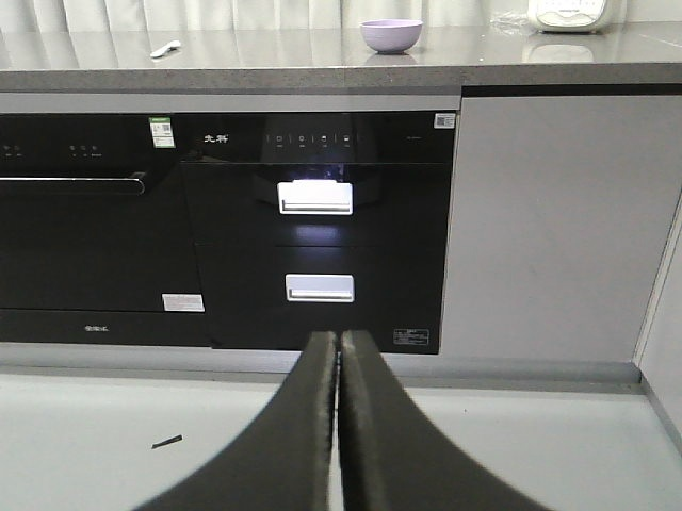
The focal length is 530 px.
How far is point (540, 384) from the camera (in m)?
1.38
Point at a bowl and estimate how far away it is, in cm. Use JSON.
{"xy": [387, 36], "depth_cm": 108.1}
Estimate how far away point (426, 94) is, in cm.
104.0
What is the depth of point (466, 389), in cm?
138.9
